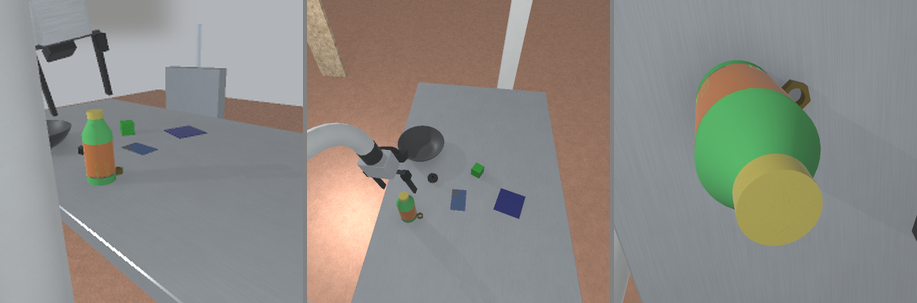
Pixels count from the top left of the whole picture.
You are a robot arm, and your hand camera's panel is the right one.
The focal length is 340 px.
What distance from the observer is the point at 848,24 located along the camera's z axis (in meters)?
0.232

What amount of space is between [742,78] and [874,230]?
0.210 metres

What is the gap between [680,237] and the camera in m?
0.276

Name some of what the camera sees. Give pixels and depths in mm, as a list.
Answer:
- bottle [757, 153]: 124 mm
- nut [803, 89]: 234 mm

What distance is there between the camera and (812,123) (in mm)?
150

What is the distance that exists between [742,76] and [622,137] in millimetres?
108

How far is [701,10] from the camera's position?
0.213 meters

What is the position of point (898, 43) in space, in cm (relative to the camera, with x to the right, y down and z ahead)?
(9.7, -7.9, 24.4)

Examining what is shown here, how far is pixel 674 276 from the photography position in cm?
29.0

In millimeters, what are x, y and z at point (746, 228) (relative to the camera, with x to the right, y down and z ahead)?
(-6, 26, 115)

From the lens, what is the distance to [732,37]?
223 mm

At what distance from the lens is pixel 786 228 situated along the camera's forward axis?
0.118 meters

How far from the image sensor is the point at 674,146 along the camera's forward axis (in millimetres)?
245

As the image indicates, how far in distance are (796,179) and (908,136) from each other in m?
0.199
